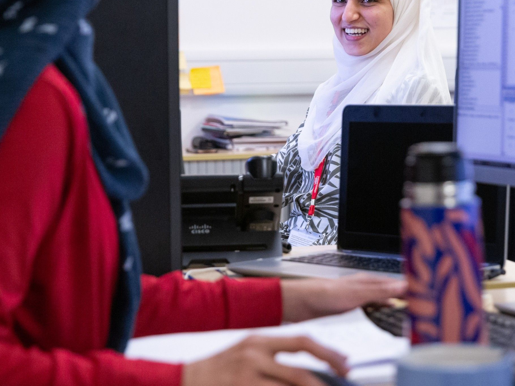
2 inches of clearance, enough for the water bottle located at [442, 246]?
Nope
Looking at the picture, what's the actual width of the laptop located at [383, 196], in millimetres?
Roughly 321 millimetres.
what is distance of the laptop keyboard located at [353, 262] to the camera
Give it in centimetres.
182.4 centimetres or so.
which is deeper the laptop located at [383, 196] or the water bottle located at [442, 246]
The laptop is farther.
